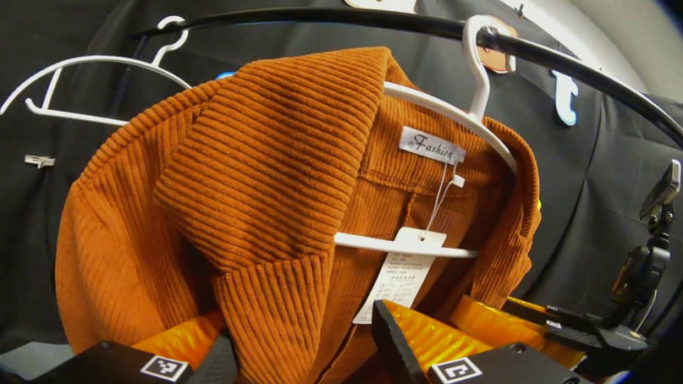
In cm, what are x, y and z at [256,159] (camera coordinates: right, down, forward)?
(-3.1, -1.3, 9.4)

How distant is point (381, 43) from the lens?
1.999 feet

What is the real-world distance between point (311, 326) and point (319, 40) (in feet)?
2.284

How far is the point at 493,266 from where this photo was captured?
6.97 inches

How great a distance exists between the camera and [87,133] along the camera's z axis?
1.719ft

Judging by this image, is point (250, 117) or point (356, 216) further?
point (356, 216)

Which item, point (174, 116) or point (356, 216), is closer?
point (174, 116)

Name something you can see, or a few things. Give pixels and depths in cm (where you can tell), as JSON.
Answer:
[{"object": "paper tag", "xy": [397, 277], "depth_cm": 17.3}, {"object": "empty white hanger", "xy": [88, 83]}, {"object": "orange corduroy jacket", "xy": [249, 193], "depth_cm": 9.4}, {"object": "black rail", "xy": [367, 19], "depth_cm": 16.6}]

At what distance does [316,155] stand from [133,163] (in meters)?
0.081

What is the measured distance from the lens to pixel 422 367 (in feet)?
0.241

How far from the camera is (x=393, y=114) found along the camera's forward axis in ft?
0.466

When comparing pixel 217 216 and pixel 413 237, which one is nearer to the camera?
pixel 217 216

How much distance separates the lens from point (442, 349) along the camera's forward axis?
0.274 ft

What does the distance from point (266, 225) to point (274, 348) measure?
0.063m

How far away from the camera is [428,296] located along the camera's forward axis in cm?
20.0

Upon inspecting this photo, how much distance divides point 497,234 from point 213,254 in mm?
190

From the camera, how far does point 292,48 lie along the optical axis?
576mm

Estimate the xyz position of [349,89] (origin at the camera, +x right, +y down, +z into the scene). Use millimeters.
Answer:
(4, -44, 95)
